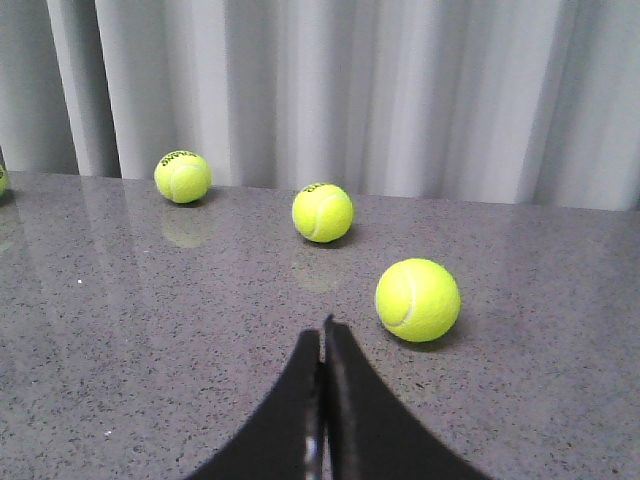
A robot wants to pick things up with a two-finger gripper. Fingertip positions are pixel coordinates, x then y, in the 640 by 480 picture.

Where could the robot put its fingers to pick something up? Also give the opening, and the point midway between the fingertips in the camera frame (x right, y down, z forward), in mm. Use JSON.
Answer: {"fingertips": [[368, 288], [467, 318]], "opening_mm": 83, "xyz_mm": [80, 60, 399]}

